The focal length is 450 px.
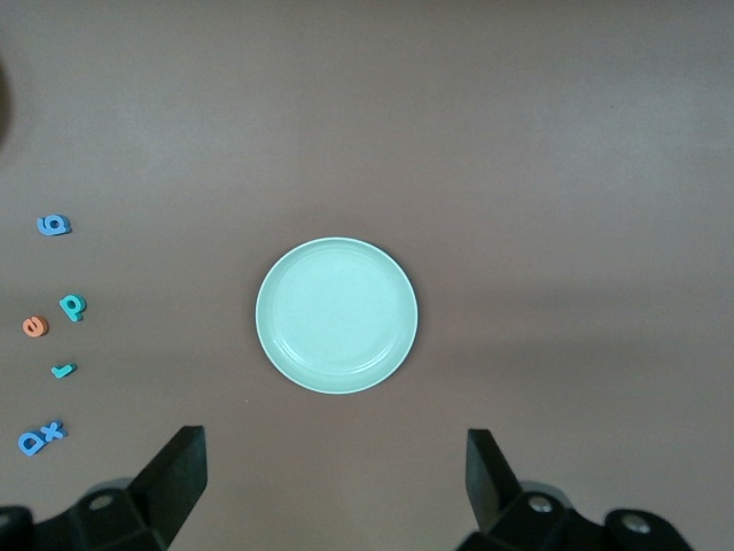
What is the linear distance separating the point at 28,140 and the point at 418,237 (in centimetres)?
48.7

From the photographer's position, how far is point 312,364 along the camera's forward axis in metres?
0.571

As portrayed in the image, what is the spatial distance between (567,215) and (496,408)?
10.46 inches

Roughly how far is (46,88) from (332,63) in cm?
34.0

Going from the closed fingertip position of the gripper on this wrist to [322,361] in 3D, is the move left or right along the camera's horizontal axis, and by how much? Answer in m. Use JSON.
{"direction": "left", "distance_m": 0.050}

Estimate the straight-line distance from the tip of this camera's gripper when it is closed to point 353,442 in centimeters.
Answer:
46.6

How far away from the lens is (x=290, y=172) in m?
0.538

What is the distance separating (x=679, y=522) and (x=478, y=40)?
0.698 metres

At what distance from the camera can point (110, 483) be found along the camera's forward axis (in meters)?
0.611

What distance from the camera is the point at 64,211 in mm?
546

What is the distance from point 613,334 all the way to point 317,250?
15.59 inches

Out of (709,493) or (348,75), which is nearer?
(348,75)

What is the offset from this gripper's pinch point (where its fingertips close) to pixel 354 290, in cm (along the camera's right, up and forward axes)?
(-0.8, 4.3, 39.4)

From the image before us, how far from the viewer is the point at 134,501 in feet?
0.367

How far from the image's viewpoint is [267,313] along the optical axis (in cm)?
55.4

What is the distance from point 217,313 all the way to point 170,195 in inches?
6.20

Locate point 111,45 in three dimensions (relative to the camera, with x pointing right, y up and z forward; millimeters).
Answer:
(-301, 271, 513)

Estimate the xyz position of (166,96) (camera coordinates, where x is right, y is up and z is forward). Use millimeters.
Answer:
(-241, 214, 523)

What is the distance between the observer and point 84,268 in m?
0.559

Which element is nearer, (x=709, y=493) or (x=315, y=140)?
(x=315, y=140)

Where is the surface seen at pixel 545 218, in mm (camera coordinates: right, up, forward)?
(217, 72, 547)

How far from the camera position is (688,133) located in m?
0.530

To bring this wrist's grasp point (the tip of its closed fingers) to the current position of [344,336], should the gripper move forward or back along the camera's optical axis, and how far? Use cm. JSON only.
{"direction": "forward", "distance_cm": 40.5}

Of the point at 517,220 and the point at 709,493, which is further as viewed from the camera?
the point at 709,493

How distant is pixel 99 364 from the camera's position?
58.1cm
